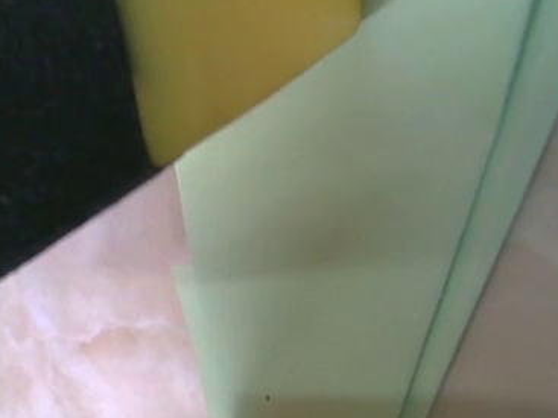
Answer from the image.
Question: What's the depth of the spot at pixel (351, 126) in this frame (mm)? No need to be exact.
Answer: 73

Question: What's the depth of the spot at pixel (461, 225) in this frame (mm)? No need to be exact.
Answer: 67

Question: What's the depth of the spot at pixel (438, 66) in this frame (mm)? No need to be exact.
Answer: 66

Question: What's the depth of the spot at pixel (487, 285) in this frame (mm)? No need to be exact.
Answer: 66

Question: What's the depth of the spot at pixel (295, 402) in this frame (mm)? No need to be exact.
Answer: 85

Question: What's the depth of the spot at pixel (187, 225) in this frame (mm)? No need to be exact.
Answer: 94

Question: From the camera, how far is the spot at pixel (260, 192) (mm)? No need to be exact.
Answer: 84

